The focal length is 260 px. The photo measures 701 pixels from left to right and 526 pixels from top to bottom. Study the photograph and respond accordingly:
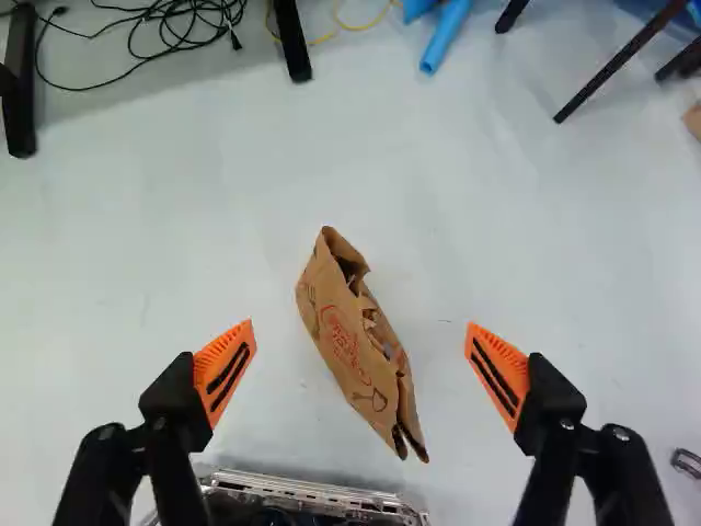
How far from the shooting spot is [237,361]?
0.151 meters

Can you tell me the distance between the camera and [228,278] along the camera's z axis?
725 millimetres

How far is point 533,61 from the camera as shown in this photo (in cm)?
81.6

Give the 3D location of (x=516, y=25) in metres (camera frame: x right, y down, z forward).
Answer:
(0.511, -0.819, 0.830)

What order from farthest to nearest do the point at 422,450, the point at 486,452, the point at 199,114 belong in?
the point at 199,114
the point at 486,452
the point at 422,450

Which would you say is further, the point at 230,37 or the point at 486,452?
the point at 230,37

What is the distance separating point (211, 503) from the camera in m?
0.557

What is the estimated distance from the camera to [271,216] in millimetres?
745

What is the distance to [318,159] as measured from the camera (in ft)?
2.510

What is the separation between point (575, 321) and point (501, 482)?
481 mm

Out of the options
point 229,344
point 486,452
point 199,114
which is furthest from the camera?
point 199,114

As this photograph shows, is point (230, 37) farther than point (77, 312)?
Yes

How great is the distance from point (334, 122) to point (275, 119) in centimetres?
17.8

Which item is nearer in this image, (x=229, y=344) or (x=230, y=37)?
(x=229, y=344)

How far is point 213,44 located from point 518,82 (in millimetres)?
973

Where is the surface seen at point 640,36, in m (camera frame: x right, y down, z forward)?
(0.628, -0.535, 0.540)

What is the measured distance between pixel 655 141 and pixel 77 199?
1.792 meters

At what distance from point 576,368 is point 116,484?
0.944 metres

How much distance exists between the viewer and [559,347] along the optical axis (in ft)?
2.356

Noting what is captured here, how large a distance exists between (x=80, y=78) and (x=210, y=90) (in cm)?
44.5

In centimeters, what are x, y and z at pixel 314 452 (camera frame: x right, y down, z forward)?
(-12.2, 46.7, 67.9)

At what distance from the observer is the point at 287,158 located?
30.09 inches

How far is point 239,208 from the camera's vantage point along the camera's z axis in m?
0.746
